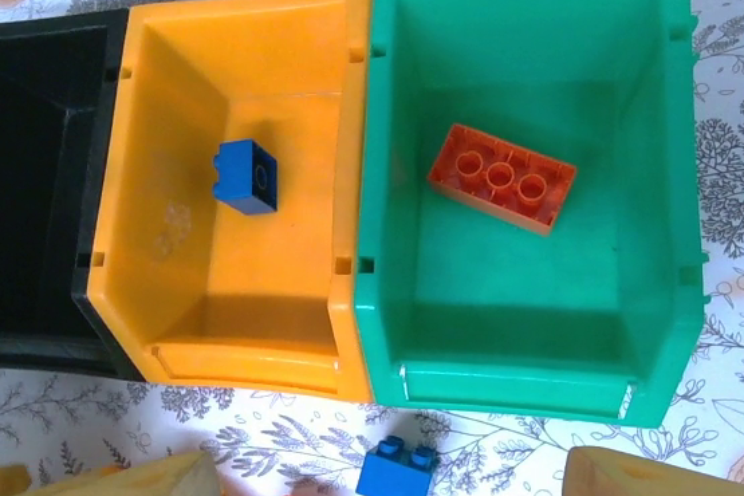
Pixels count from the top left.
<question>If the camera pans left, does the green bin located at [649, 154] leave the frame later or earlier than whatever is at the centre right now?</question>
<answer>earlier</answer>
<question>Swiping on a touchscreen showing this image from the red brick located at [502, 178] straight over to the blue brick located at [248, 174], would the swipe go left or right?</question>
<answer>left</answer>
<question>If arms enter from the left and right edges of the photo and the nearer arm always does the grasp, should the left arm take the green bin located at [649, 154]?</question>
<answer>no</answer>
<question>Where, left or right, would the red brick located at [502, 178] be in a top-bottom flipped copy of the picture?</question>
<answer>right</answer>
